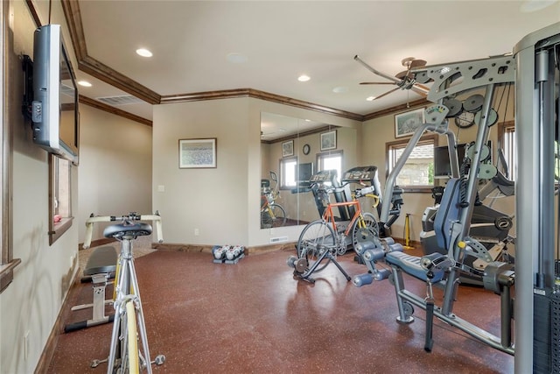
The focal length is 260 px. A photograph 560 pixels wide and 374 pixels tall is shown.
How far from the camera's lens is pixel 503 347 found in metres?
1.60

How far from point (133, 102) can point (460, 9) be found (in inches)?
198

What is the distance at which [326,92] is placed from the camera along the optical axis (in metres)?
4.50

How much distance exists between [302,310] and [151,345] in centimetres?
128

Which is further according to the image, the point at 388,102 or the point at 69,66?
the point at 388,102

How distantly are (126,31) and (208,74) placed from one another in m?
1.22

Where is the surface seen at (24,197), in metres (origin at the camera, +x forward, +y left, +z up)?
(1.40, 1.37, -0.06)

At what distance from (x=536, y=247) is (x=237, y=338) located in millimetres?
1924

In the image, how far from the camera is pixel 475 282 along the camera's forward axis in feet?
9.96

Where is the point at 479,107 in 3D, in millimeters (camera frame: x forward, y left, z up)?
(1879, -1447, 576)

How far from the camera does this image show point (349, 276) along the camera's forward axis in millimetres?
3316

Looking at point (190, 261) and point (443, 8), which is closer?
point (443, 8)

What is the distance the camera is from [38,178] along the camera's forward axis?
65.8 inches

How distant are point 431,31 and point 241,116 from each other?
2.87 meters

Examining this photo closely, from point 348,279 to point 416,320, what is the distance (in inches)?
39.5

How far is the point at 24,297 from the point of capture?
133 centimetres

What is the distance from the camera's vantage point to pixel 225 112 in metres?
4.49

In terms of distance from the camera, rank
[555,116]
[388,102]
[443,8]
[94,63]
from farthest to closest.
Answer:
[388,102] → [94,63] → [443,8] → [555,116]

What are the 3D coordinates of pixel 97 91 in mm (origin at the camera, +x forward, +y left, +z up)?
(4289, 3013, 1575)

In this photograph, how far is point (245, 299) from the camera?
2.70 m

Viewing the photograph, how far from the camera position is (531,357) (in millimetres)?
1226

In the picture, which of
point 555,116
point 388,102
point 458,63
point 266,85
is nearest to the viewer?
point 555,116
